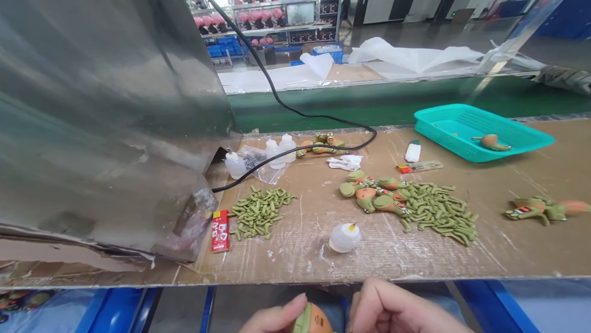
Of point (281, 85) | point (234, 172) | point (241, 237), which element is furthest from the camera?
point (281, 85)

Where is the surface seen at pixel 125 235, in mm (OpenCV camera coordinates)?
(-161, 87, 164)

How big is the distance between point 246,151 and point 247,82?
65.0 cm

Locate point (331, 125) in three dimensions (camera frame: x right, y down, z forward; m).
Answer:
(0.103, -0.159, 0.546)

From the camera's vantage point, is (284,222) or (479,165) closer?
(284,222)

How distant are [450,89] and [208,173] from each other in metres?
1.179

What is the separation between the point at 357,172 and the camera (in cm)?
36.0

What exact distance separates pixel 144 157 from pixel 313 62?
0.949 metres

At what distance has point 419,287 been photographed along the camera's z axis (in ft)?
1.249

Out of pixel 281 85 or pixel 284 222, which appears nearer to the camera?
pixel 284 222

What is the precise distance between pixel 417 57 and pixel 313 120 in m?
0.711

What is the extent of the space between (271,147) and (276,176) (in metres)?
0.083

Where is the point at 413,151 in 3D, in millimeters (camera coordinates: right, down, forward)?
(266, -43, 428)

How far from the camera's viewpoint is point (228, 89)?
83.5 cm

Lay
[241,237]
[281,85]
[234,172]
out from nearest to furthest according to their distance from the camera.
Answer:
[241,237], [234,172], [281,85]

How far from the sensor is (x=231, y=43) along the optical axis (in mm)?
4340

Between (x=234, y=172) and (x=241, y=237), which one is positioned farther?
(x=234, y=172)

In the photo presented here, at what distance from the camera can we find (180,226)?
0.772 feet

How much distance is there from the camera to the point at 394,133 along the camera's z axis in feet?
1.610

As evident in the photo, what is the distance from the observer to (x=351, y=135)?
19.40 inches

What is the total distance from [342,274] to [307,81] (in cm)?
87.9

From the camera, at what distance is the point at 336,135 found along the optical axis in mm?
495

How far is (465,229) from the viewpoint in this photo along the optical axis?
0.947 ft
